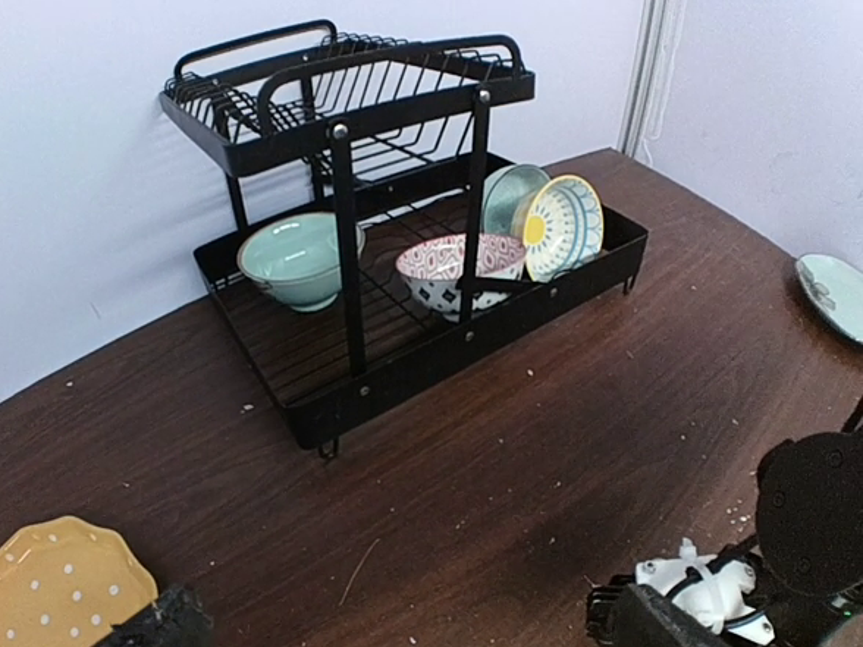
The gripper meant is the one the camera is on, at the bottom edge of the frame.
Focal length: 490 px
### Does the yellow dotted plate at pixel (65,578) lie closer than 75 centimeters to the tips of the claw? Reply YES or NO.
YES

